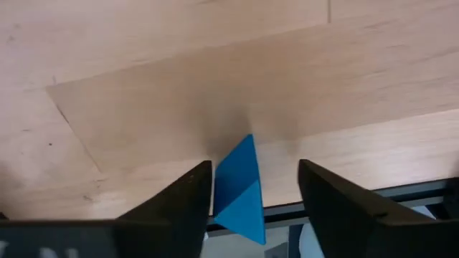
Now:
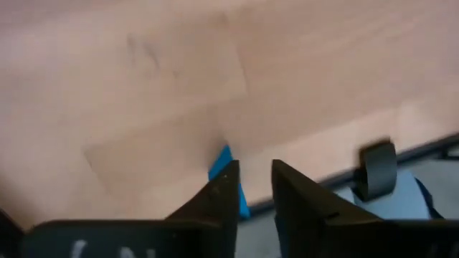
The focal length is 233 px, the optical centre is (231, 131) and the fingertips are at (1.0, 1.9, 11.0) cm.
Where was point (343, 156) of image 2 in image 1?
[436, 160]
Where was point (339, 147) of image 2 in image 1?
[431, 146]
